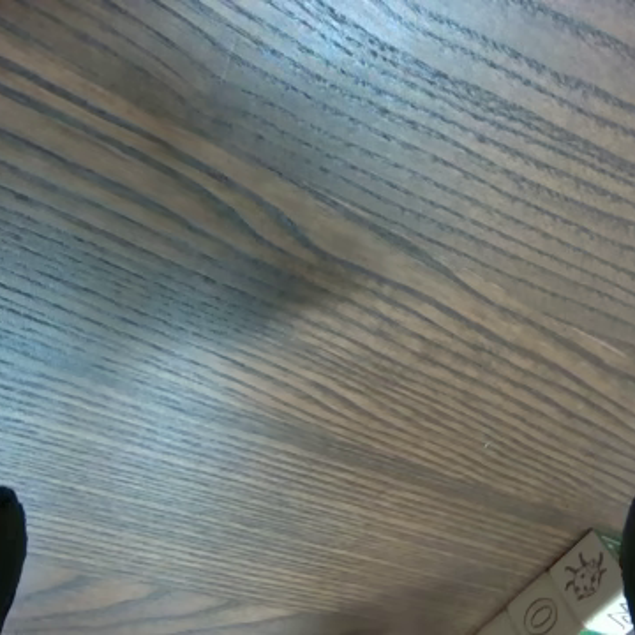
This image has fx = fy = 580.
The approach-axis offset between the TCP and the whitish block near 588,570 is 10.8 centimetres.
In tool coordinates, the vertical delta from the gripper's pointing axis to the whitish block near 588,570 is 14.0 centimetres down.
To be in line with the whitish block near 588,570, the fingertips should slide 12.2 centimetres right.
